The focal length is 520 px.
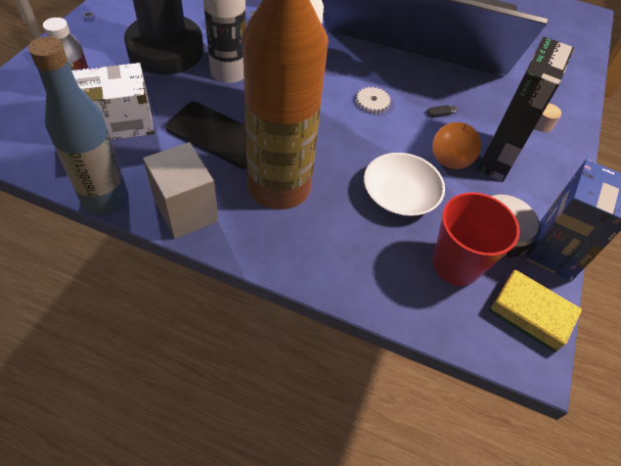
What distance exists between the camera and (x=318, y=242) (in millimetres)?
674

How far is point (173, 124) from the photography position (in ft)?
2.51

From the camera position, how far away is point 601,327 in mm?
1398

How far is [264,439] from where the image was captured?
1172 mm

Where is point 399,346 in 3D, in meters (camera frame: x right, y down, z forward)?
(0.104, 0.132, 0.605)

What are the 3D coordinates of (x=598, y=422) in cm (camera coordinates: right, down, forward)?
(69.4, 45.7, 124.8)

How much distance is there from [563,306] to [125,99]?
61.4 centimetres

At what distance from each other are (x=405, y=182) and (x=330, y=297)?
21.6cm

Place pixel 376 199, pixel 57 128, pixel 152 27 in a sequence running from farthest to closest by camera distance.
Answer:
pixel 152 27
pixel 376 199
pixel 57 128

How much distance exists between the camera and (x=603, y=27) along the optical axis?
1.02 m

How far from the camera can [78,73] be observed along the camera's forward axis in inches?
28.09

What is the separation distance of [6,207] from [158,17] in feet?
3.19

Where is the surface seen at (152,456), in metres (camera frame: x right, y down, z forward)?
(-0.343, 0.484, 1.134)

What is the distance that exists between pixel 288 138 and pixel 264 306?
0.83 meters

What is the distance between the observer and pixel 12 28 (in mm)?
1929

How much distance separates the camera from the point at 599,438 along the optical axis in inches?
48.31

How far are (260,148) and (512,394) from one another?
403mm

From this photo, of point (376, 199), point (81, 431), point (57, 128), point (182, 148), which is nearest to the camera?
point (57, 128)

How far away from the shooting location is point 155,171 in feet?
2.02

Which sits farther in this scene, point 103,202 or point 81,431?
point 81,431

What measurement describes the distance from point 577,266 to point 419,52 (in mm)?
472

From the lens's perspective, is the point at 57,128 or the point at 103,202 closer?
the point at 57,128

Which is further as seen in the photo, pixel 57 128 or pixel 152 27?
pixel 152 27
